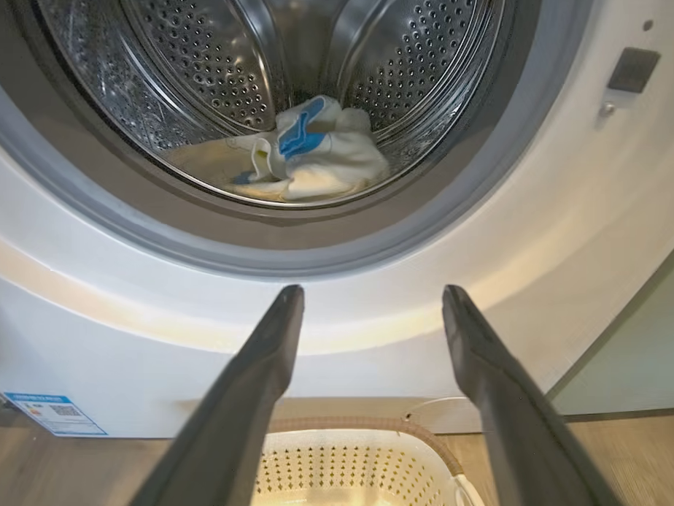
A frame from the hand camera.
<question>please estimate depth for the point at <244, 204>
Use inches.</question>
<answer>Approximately 12.9 in.</answer>
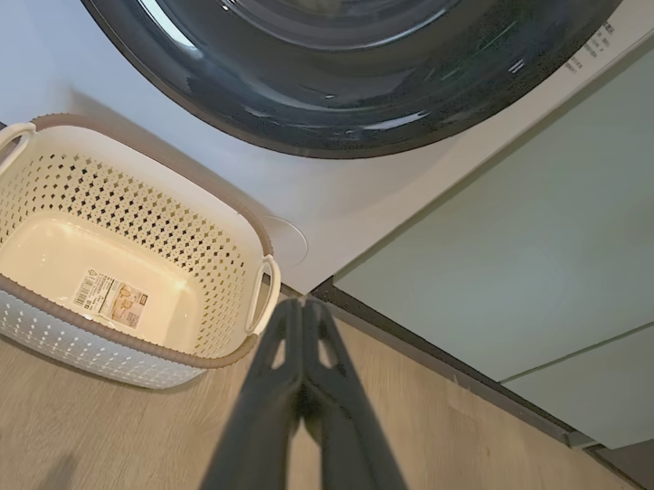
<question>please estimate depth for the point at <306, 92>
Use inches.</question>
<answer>Approximately 17.0 in.</answer>
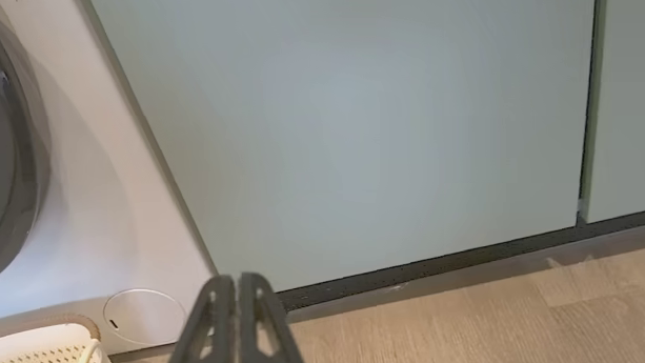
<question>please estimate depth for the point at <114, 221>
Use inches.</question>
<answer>Approximately 21.8 in.</answer>
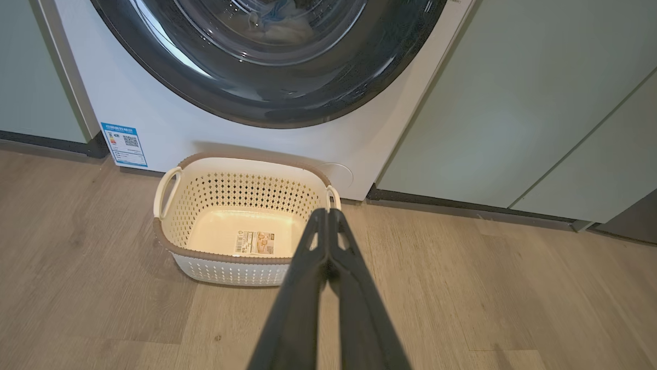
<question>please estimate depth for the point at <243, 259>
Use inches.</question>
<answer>Approximately 15.8 in.</answer>
